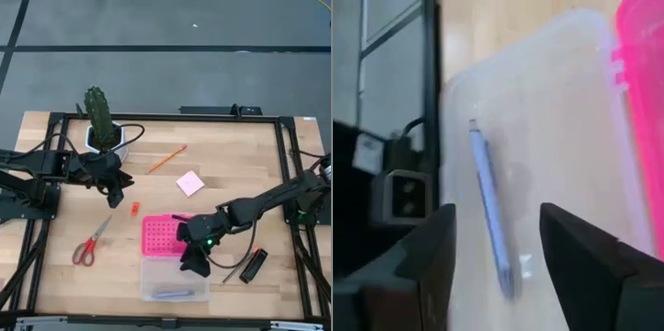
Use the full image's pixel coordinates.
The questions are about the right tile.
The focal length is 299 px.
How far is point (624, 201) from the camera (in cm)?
17.6
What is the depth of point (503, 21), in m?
0.268
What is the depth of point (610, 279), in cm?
6.4
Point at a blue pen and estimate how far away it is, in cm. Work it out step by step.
Pixel: (490, 211)
Edges: (474, 119), (510, 299)
Span in pixels = sqrt((510 - 474)**2 + (299 - 119)**2) = 184 px
Actual span ~ 14.9 cm
Depth = focal length * actual span / span in pixels = 299 * 14.9 / 184 = 24.2 cm
